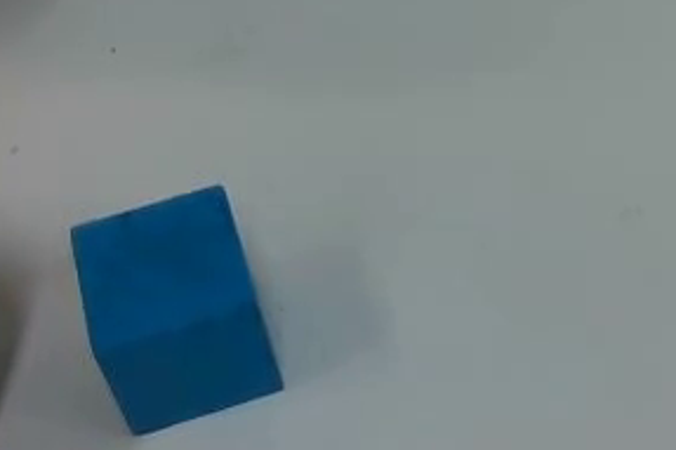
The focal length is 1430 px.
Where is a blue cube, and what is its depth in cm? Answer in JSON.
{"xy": [177, 312], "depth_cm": 41.7}
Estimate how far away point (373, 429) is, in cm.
44.1
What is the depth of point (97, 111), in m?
0.539
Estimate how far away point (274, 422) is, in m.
0.445
